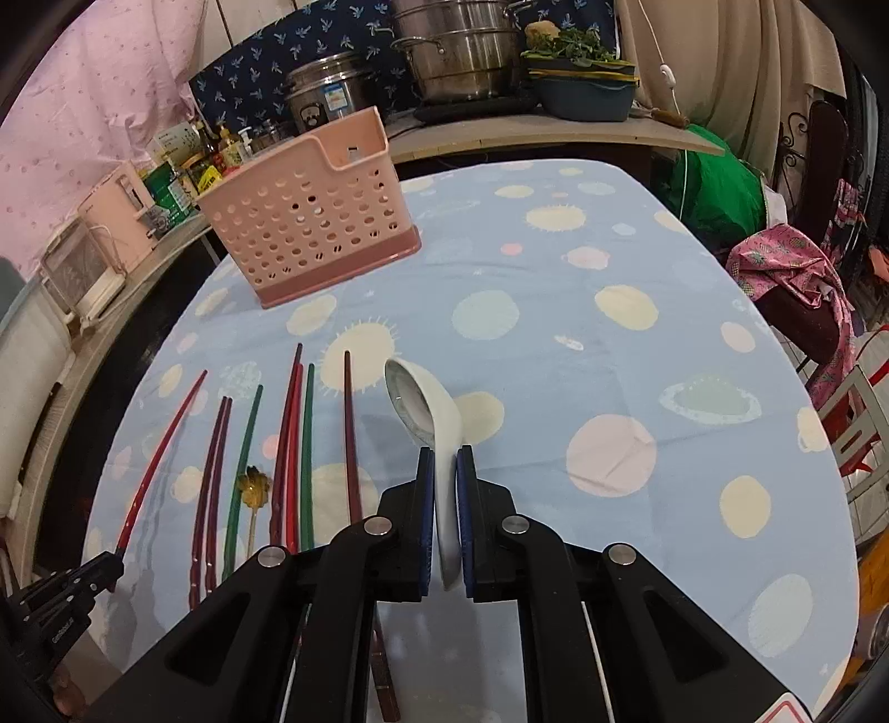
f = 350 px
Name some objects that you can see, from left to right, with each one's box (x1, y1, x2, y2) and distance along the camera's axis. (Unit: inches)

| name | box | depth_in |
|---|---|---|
| pink plastic basket | [199, 107, 420, 308] | 10.6 |
| green chopstick | [222, 384, 263, 581] | 7.1 |
| green chopstick | [299, 364, 314, 551] | 6.7 |
| dark brown chopstick | [344, 350, 363, 523] | 6.8 |
| blue plastic basin | [533, 77, 636, 122] | 18.6 |

